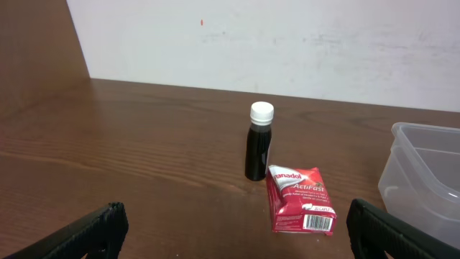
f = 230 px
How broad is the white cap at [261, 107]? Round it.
1 in
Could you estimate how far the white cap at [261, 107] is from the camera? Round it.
12 in
